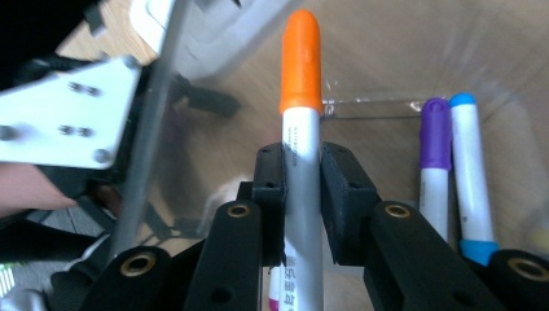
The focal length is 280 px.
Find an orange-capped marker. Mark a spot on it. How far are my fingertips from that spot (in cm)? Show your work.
Where the fingertips would meet: pixel (296, 171), depth: about 11.2 cm
Orange-capped marker: pixel (299, 78), depth: about 11.1 cm
Forward = object depth - fingertip depth = 11.1 - 11.2 = -0.1 cm
Right of the fingertips: about 0.1 cm
Down from the fingertips: about -3.7 cm
Straight-line distance = sqrt(forward^2 + right^2 + down^2) = sqrt((-0.1)^2 + 0.1^2 + (-3.7)^2) = 3.7 cm
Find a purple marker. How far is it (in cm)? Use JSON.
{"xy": [434, 156], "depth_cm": 16.9}
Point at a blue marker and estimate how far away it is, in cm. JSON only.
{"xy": [470, 175], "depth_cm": 16.3}
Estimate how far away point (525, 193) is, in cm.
16.7
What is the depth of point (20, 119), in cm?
12.5
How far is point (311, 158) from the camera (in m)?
0.100
